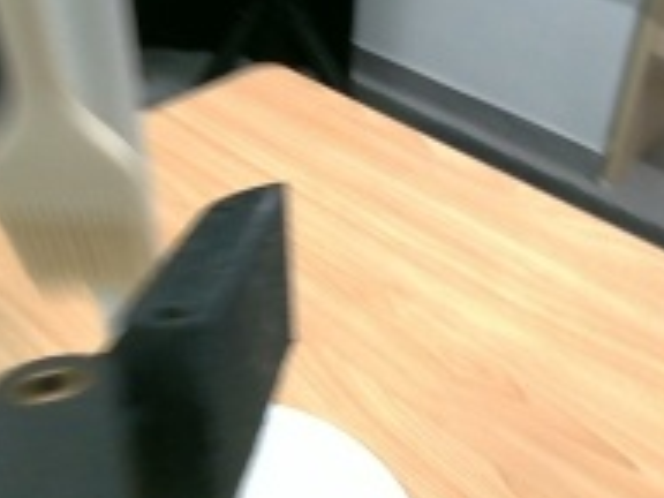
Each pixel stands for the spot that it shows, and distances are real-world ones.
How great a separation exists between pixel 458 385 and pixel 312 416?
0.086 m

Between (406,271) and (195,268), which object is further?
(406,271)

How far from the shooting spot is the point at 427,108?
1.873m

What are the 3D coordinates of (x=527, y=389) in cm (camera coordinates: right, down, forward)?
(11.6, 8.2, 43.8)

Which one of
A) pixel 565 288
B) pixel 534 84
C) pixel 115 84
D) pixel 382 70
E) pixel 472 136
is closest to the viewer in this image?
pixel 115 84

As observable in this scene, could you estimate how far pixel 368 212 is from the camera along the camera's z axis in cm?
56.9

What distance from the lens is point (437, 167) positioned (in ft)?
2.020

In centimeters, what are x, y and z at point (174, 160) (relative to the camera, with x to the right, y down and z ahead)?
(-12.3, -7.1, 61.7)

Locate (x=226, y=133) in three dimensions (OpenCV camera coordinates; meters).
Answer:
(-0.087, -0.099, 0.651)

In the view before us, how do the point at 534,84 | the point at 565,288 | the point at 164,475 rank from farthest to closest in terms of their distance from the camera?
the point at 534,84
the point at 565,288
the point at 164,475

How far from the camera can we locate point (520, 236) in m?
0.544

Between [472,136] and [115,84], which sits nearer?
[115,84]

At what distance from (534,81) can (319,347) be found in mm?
1329

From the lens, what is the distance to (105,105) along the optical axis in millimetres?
174

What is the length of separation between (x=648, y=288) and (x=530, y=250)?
86 mm

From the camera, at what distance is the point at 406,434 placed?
1.364ft

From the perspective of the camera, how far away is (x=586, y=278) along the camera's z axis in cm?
51.1

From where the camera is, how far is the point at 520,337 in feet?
1.538

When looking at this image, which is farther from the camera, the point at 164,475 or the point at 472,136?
the point at 472,136

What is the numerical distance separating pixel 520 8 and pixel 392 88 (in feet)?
1.492

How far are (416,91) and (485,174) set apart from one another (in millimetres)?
1322

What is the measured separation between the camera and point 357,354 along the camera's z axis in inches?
18.16

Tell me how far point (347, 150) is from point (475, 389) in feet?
0.863
